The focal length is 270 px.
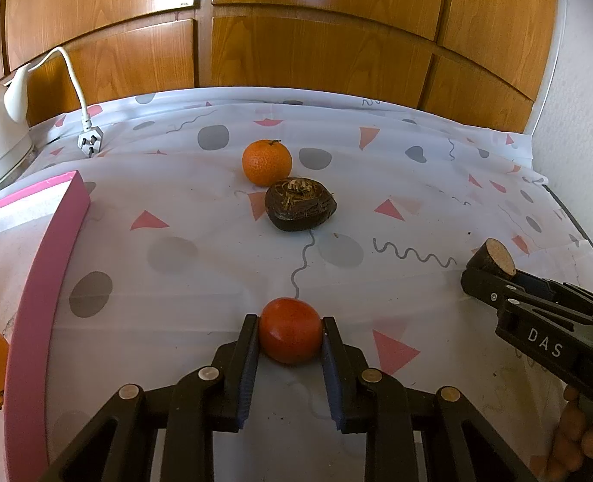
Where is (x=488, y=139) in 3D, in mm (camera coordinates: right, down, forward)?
(390, -211, 405)

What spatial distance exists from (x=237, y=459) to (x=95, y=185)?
0.228 meters

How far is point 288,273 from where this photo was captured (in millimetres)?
147

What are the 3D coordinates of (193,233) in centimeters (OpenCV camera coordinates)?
(-6.4, -0.5, 15.7)

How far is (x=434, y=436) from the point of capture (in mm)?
53

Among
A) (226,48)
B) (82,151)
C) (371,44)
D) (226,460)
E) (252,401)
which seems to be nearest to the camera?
(226,460)

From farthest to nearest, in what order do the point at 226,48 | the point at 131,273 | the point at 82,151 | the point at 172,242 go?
the point at 226,48 → the point at 82,151 → the point at 172,242 → the point at 131,273

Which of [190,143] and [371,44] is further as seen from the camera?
[371,44]

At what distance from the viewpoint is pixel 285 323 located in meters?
0.104

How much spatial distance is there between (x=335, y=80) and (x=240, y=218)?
32.3 centimetres

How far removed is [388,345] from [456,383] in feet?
0.154

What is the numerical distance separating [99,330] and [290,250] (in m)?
0.118

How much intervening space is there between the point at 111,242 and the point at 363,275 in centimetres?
16.0

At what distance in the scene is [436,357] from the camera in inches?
4.64

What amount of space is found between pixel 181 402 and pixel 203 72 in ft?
1.334

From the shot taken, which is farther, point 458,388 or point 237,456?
point 458,388

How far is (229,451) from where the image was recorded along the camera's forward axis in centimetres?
7.6

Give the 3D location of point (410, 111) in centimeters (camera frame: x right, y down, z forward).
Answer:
(20.0, -22.7, 39.3)

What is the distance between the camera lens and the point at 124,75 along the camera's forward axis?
277 mm

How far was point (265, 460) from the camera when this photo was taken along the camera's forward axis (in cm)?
7.5

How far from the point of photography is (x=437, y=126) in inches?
15.54

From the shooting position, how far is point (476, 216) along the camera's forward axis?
0.226 meters
